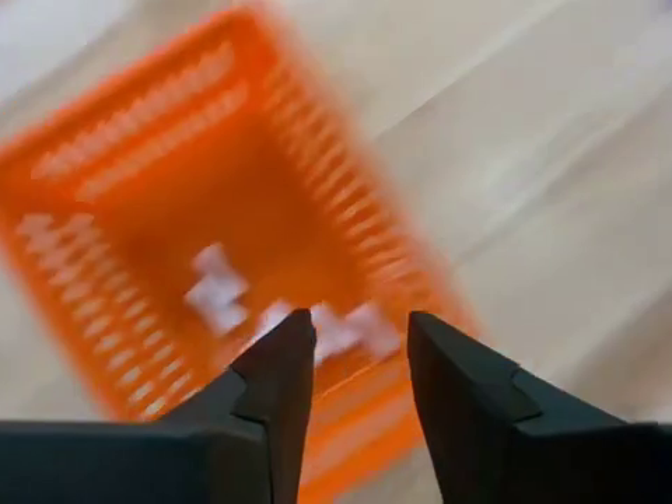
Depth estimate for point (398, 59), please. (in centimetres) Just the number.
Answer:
20.2
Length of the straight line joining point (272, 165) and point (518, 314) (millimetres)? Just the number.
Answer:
128
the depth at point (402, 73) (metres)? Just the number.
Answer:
0.202
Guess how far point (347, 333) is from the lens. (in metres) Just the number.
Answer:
0.199
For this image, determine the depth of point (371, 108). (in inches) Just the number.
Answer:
7.9
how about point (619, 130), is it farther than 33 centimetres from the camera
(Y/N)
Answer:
N
